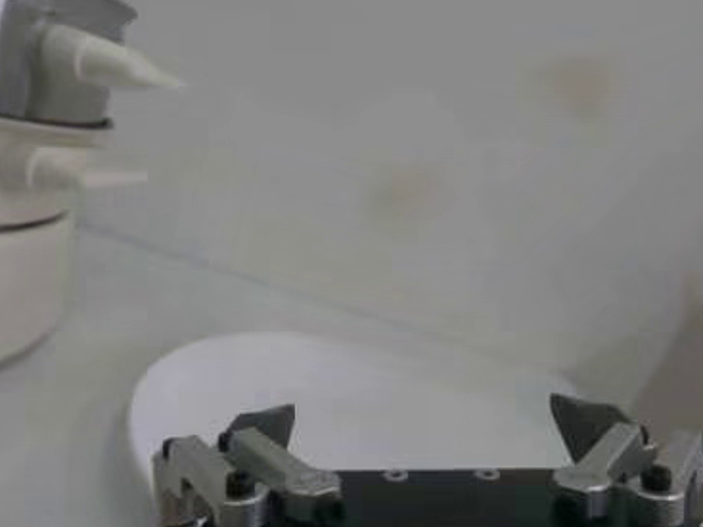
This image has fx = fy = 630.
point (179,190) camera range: 69.4 cm.
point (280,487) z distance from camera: 15.1 cm.
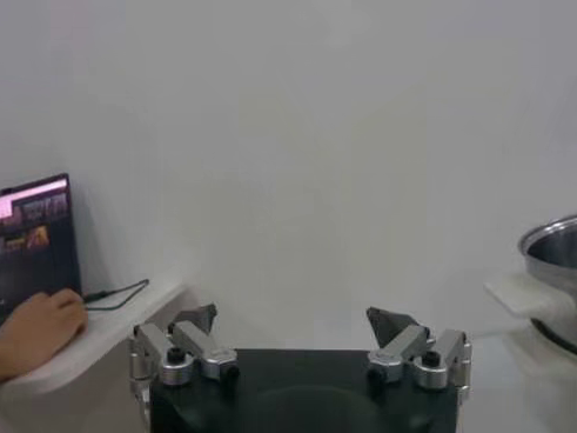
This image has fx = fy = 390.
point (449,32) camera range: 60.1 cm.
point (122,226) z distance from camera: 73.6 cm.
